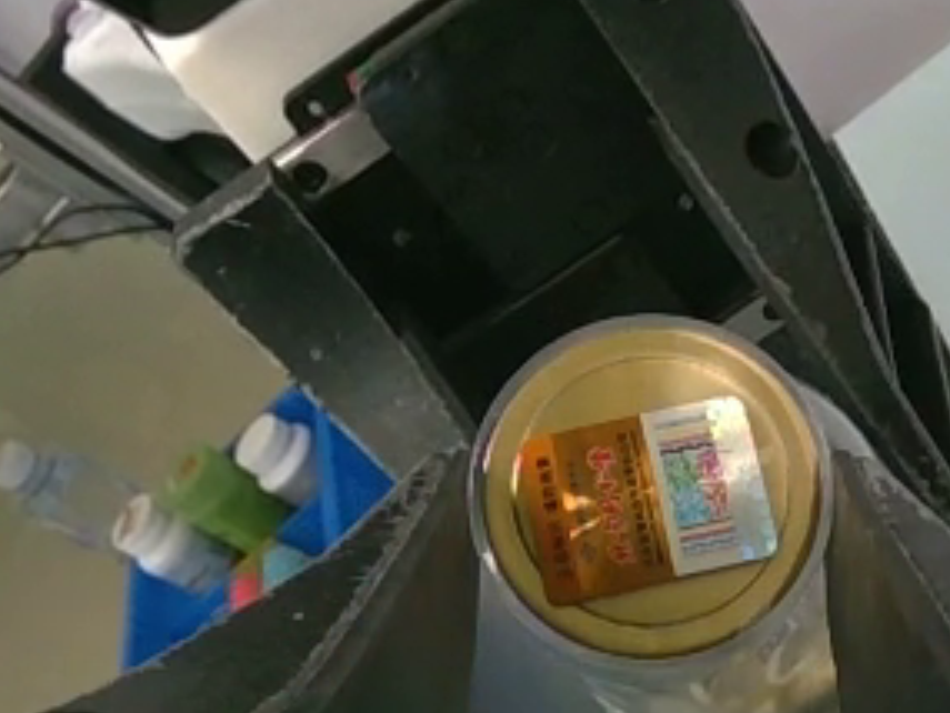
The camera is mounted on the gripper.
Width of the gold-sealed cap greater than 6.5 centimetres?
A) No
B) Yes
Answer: A
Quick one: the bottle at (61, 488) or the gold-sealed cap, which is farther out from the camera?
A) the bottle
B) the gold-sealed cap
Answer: A
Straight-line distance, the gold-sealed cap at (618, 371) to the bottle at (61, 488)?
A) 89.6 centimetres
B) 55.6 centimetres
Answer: A
